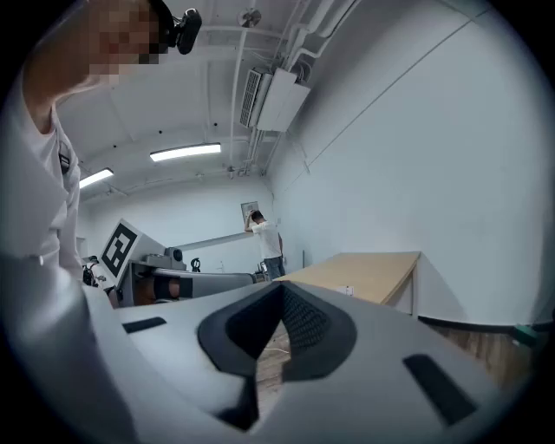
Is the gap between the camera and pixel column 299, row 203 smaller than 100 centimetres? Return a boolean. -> False
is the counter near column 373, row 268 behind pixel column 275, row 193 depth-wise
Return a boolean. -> False
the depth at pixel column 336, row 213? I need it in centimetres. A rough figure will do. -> 164
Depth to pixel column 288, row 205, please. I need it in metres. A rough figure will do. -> 2.86
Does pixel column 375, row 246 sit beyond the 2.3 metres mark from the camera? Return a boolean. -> False
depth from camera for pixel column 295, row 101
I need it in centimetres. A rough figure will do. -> 142
